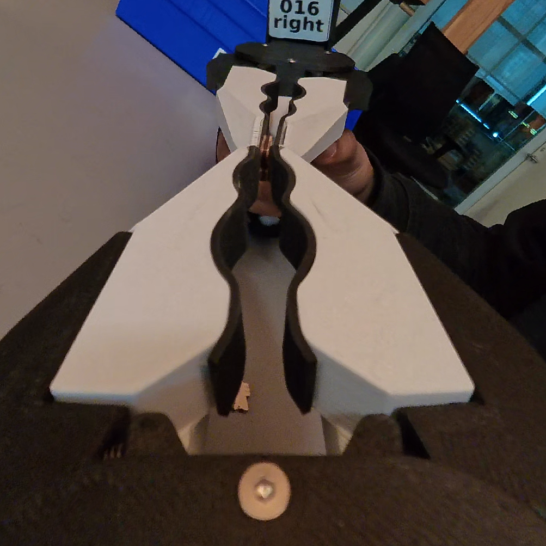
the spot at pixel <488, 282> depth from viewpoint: 0.418 metres.
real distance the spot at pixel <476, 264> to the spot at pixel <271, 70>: 0.287 metres.
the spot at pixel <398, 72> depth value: 2.225 metres.
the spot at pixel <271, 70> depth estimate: 0.229 metres.
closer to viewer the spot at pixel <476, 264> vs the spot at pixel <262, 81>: The spot at pixel <262, 81>.
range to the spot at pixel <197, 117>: 0.391 metres.
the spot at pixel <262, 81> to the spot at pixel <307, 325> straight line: 0.165 metres.
